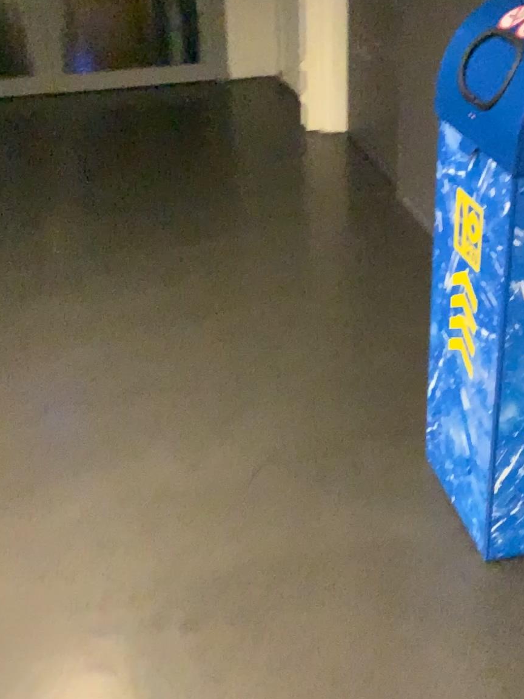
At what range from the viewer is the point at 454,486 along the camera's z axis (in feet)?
6.44

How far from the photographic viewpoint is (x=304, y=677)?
1795mm

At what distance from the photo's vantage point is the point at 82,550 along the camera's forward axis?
212 centimetres

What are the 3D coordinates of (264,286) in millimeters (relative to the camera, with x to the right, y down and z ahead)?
(6, -209, 3169)

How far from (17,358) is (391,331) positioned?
110 centimetres

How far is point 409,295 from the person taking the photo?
303cm

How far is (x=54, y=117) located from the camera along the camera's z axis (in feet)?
16.1

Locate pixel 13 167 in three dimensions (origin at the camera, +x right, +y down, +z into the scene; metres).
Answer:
(-1.10, -0.81, 4.28)

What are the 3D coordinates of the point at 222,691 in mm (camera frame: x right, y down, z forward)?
(-70, 612, 1777)

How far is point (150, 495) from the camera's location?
2.28 meters

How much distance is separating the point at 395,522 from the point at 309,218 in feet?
5.68

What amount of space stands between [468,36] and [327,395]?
1.13 m

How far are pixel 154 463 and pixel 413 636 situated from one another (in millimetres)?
801

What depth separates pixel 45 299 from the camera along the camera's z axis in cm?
315

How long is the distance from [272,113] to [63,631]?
3411mm

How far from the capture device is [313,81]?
437 centimetres

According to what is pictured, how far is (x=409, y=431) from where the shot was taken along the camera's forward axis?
246 centimetres
